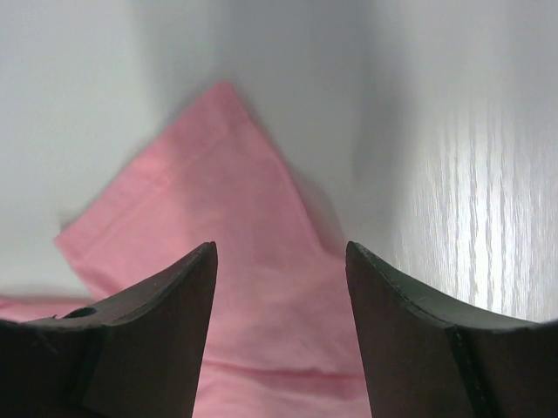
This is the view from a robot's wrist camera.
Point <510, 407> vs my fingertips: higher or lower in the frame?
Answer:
Point <510, 407> is lower in the frame.
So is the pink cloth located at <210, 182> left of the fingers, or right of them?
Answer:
The pink cloth located at <210, 182> lies to the gripper's left.
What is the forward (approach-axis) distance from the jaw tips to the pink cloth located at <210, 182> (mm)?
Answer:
Looking down the gripper's axis, the fingertips are behind the pink cloth located at <210, 182> by 50mm.
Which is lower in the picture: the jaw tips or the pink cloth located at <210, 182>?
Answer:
In the picture, the jaw tips appear lower than the pink cloth located at <210, 182>.
